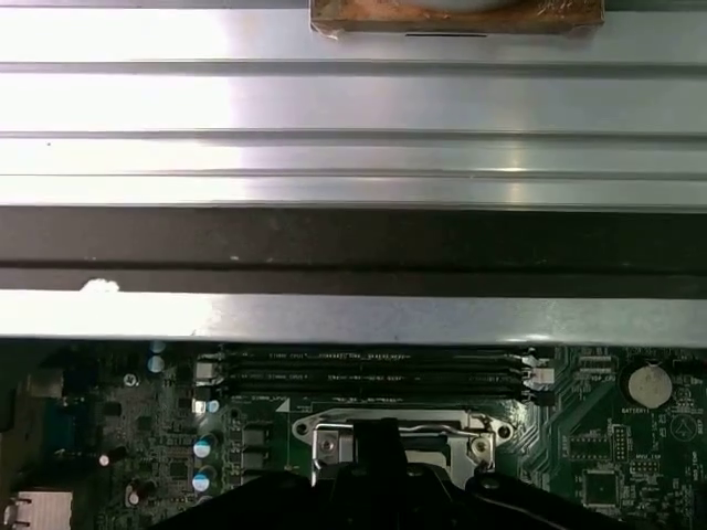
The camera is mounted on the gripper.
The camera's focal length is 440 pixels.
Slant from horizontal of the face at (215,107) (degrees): 0 deg
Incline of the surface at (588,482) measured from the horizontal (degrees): 4 deg
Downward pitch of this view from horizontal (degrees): 89 deg
